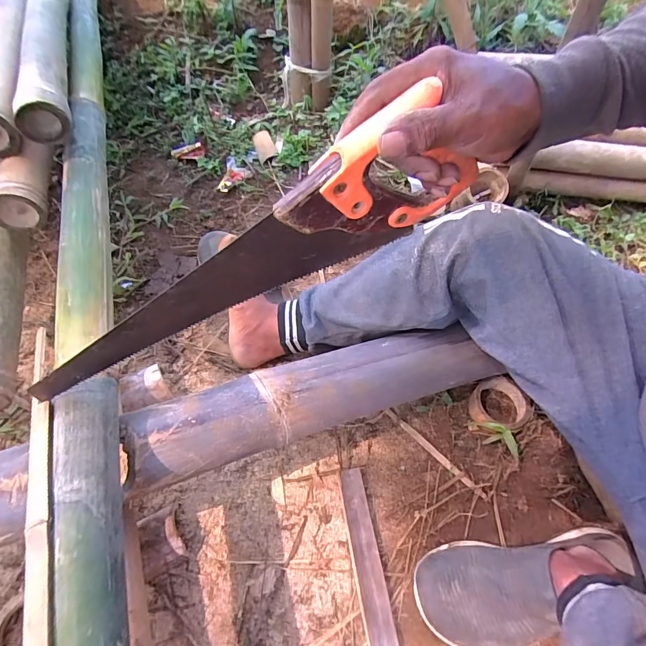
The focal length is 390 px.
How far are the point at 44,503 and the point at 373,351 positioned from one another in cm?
38.5

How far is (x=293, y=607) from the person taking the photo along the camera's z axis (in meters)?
0.479

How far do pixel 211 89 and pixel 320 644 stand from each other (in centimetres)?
134.8

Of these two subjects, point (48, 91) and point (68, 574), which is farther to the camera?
point (48, 91)

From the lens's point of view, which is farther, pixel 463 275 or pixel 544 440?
pixel 544 440

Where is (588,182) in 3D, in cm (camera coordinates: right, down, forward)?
(56.9, -30.1, 83.0)

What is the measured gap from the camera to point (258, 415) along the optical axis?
1.512 ft

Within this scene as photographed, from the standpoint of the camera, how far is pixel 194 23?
3.963ft

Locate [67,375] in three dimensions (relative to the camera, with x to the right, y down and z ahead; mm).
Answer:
(-245, 50, 372)

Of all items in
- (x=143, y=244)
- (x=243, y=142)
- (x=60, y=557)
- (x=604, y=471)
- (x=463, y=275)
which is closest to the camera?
(x=60, y=557)

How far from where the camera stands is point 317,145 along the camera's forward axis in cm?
105.0

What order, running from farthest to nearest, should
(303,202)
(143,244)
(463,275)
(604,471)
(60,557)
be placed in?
(143,244) → (463,275) → (604,471) → (60,557) → (303,202)

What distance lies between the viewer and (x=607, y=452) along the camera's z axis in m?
0.377

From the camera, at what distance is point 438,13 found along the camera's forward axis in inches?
40.74

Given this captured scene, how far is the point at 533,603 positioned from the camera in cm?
41.5

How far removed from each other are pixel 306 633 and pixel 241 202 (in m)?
0.835

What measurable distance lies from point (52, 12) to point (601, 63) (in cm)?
94.1

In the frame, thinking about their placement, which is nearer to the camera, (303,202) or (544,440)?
(303,202)

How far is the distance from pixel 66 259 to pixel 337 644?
57.5 centimetres

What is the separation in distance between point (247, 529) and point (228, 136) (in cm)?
97.9

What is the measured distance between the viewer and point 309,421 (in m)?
0.482

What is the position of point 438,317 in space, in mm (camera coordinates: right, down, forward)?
(159, -8, 531)

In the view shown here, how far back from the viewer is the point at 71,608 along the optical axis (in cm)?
30.2
